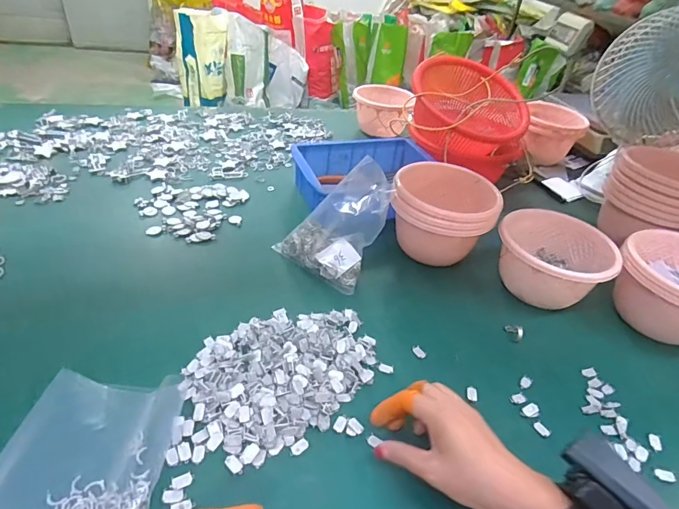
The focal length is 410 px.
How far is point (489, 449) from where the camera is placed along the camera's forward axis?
0.329 metres

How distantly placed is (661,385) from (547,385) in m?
0.144

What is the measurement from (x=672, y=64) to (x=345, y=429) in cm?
79.0

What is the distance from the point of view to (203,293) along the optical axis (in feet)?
1.701

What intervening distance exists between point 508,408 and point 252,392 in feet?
0.873

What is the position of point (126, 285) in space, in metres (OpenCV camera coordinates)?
(-0.270, 0.039, 0.519)

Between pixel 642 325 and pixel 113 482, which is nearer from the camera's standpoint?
pixel 113 482

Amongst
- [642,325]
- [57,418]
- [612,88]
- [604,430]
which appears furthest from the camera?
[612,88]

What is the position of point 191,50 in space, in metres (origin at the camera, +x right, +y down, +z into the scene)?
(-0.814, -1.121, 2.250)

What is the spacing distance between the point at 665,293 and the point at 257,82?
2411 millimetres

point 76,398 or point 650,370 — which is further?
point 650,370

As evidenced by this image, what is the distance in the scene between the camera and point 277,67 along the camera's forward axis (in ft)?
8.735

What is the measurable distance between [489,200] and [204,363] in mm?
433

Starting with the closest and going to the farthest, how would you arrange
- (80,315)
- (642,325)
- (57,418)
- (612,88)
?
1. (57,418)
2. (80,315)
3. (642,325)
4. (612,88)

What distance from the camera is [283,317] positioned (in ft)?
1.616

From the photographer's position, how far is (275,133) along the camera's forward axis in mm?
912

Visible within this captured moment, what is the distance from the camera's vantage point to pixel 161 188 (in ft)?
2.257

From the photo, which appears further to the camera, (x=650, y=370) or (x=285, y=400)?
(x=650, y=370)

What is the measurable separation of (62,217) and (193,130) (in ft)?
1.162

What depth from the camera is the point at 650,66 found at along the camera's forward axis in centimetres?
69.4

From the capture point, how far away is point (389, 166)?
0.818 m

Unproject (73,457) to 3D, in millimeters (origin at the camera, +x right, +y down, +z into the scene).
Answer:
(-226, 173, 348)

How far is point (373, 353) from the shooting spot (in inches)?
18.24
